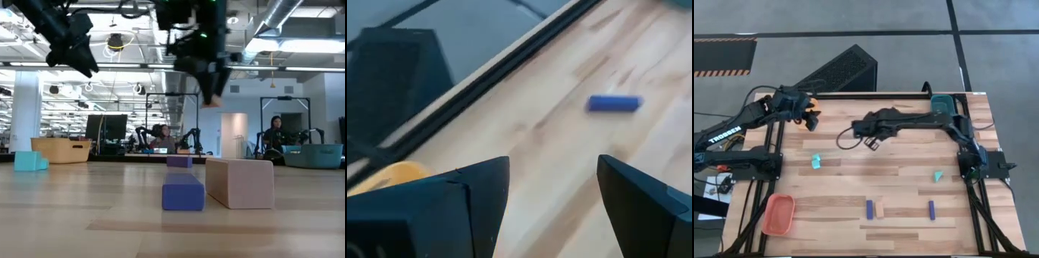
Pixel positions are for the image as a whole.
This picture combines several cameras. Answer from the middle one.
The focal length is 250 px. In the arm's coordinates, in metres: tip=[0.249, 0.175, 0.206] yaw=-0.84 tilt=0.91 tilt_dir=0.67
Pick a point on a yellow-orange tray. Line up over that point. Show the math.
Yellow-orange tray: pixel (385, 174)
Spot straight below the gripper: (527, 235)
Offset right in the picture ≈ -0.156 m
Offset up in the picture ≈ 0.051 m
Picture right, in the arm's axes = (cos(yaw), sin(yaw)) = (cos(-0.84), sin(-0.84)) = (0.667, -0.745)
Picture up, in the arm's axes = (-sin(yaw), cos(yaw)) = (0.745, 0.667)
Move = offset right × picture right + offset up × picture up = -0.156 × (0.667, -0.745) + 0.051 × (0.745, 0.667) = (-0.066, 0.150) m
New position = tip + move = (0.249, 0.175) + (-0.066, 0.150) = (0.183, 0.325) m
Distance to move = √((-0.066)² + 0.150²) = 0.164 m
Lined up already (within 0.02 m)? 0.164 ≥ 0.02, so no
